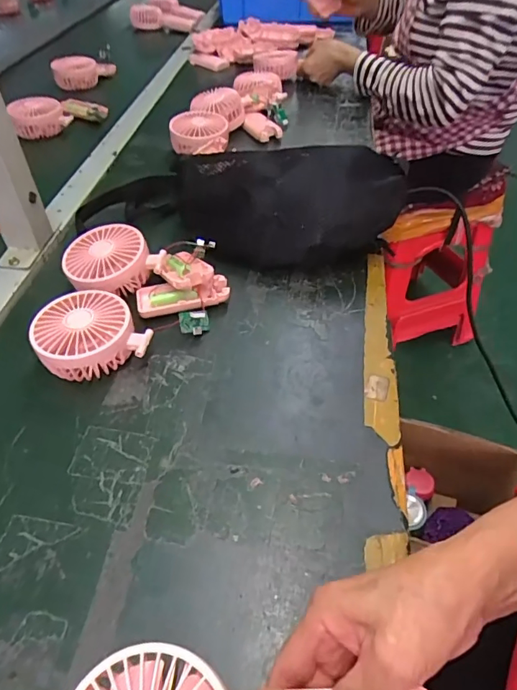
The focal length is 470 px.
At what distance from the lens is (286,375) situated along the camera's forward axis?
43.3 cm

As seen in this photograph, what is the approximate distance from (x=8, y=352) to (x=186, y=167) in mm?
295

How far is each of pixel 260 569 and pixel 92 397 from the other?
0.207 meters

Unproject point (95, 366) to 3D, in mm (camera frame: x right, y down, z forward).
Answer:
(-143, 19, 413)

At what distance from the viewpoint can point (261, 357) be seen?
44.9 centimetres

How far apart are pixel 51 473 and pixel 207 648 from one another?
0.578 ft

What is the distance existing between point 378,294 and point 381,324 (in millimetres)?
41

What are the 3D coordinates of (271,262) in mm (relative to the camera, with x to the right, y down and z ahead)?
(15, -91, 516)

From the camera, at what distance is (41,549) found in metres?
0.330

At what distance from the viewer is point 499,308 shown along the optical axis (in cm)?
149.6

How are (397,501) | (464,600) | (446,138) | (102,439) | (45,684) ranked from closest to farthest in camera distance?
(464,600)
(45,684)
(397,501)
(102,439)
(446,138)

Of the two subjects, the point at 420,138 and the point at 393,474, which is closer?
the point at 393,474

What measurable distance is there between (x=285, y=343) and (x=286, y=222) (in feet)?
0.445

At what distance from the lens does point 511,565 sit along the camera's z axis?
0.826 ft

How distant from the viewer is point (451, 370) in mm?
1304

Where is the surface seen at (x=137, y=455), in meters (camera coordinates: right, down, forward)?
(-0.098, 0.089, 0.380)

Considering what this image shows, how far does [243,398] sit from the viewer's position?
41.7cm

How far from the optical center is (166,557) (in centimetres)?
32.4

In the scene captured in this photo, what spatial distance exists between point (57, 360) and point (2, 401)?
2.66 inches

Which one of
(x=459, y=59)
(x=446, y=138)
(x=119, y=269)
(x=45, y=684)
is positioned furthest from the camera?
(x=446, y=138)

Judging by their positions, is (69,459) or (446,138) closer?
(69,459)

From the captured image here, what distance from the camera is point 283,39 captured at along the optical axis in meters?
1.041

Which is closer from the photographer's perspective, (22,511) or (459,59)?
(22,511)
